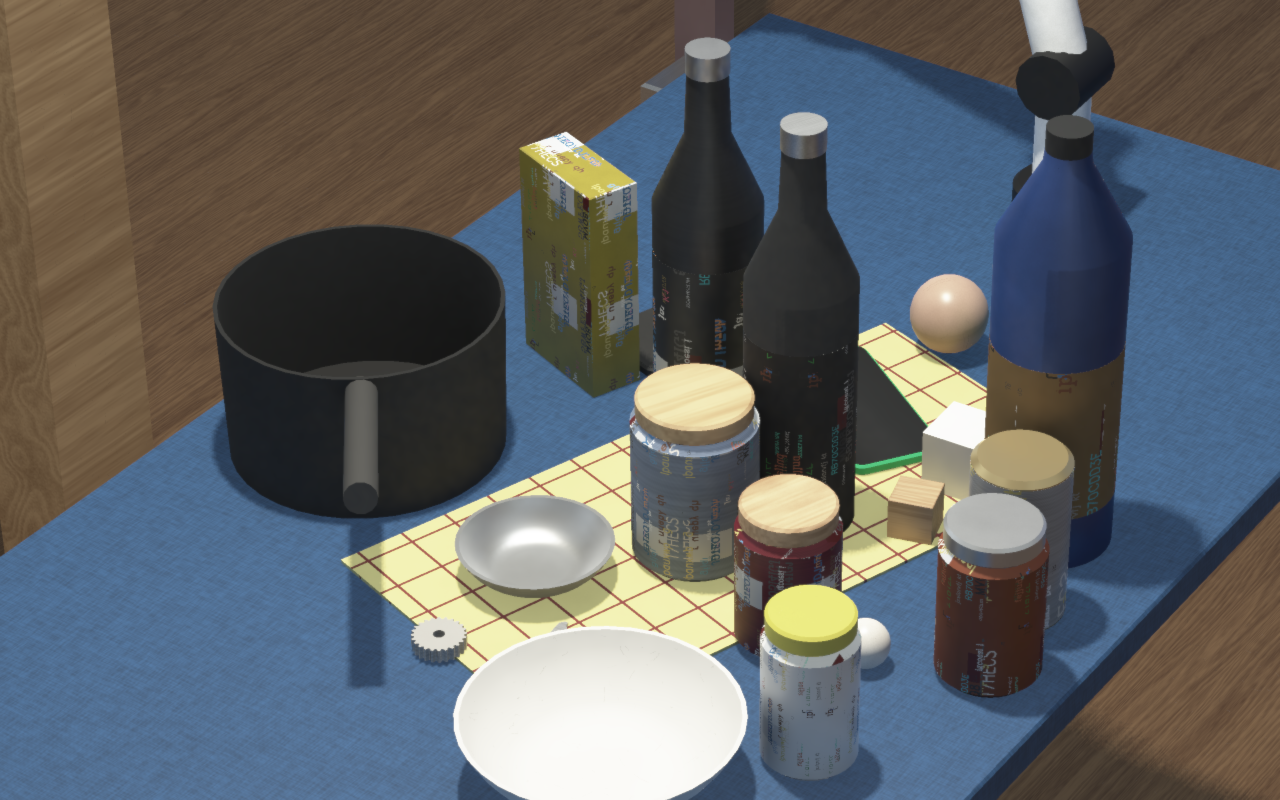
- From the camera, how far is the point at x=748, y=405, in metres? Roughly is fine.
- approx. 2.4 m
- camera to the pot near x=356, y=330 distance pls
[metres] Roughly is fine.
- approx. 2.6 m
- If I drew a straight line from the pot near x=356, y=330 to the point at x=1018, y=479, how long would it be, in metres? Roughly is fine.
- approx. 0.6 m
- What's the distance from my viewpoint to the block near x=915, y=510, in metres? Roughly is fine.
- approx. 2.4 m
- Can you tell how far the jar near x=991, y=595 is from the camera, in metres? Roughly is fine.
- approx. 2.3 m
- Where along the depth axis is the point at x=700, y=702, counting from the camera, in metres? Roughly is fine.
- approx. 2.3 m
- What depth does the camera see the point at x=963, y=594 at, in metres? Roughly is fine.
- approx. 2.3 m
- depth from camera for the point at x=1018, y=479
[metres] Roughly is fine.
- approx. 2.3 m
